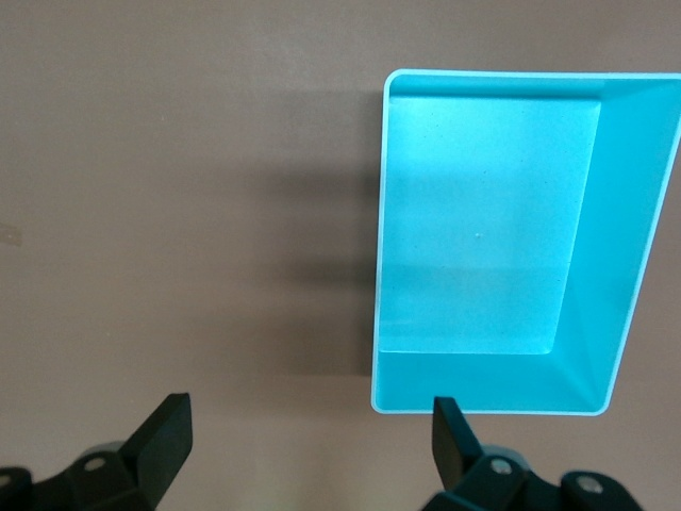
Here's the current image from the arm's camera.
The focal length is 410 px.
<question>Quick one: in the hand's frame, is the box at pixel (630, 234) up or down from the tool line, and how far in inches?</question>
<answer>up by 2.2 inches</answer>
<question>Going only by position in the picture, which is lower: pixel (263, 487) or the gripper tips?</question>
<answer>pixel (263, 487)</answer>
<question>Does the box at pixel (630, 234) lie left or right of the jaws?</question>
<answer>right</answer>
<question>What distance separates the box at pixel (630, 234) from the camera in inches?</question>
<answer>14.9 inches</answer>
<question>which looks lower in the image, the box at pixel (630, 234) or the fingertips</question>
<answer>the fingertips</answer>
